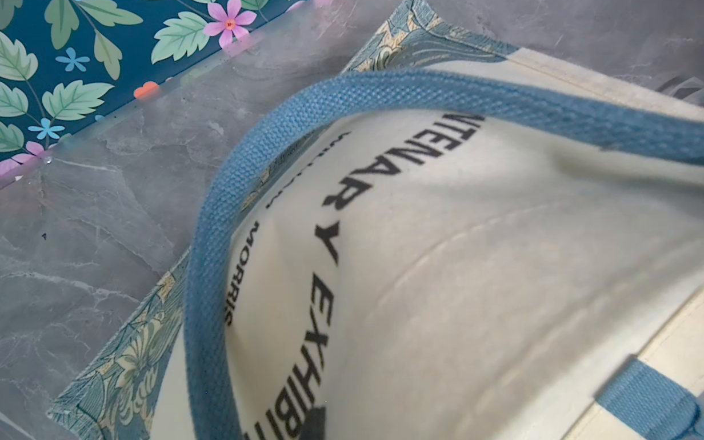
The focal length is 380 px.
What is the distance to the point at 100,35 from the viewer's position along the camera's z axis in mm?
391

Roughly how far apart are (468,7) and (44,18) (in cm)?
42.4

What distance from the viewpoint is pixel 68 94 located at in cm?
42.2

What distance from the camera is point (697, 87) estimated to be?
0.327 meters

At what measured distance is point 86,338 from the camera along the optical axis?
1.197 feet

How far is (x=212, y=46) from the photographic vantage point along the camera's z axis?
1.472 ft

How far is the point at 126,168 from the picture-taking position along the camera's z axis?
0.422 m

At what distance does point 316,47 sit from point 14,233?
0.400 meters

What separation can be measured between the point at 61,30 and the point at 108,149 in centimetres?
12.2

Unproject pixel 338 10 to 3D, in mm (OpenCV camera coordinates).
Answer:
(-18, -228, 437)

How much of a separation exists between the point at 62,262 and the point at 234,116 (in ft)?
0.767

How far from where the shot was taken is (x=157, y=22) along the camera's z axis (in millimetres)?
404

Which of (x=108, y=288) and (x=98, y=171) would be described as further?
(x=98, y=171)

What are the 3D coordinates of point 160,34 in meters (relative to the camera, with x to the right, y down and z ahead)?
(-0.214, -0.195, 0.414)

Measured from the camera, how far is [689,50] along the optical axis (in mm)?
338

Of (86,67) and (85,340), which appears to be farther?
(86,67)

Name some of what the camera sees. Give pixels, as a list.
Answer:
- cloth (491, 279)

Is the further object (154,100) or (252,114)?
(154,100)
